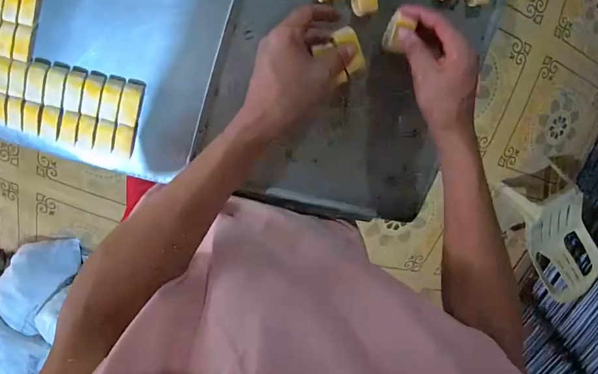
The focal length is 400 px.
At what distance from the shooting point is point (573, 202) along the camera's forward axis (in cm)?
131.9

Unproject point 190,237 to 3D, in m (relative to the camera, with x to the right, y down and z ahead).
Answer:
(-0.097, 0.048, 0.352)

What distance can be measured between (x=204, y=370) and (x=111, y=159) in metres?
0.324

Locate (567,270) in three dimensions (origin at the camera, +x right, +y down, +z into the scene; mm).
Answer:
(1088, 391, 1359)

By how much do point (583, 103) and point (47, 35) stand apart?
1.818 m

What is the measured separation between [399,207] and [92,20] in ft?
1.552

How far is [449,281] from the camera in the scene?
0.402 meters

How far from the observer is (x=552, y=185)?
1574mm

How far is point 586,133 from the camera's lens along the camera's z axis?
144.3 centimetres

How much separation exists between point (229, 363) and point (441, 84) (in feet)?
1.029

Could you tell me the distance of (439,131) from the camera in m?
0.387

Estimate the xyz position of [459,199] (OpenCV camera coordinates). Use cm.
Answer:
(16.3, 1.7, 38.8)

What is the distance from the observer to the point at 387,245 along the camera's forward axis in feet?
5.330

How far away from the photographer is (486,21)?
17.50 inches

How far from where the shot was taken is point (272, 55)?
1.185 feet

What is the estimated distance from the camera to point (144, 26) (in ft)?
1.358

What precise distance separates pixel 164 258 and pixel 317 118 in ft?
0.843
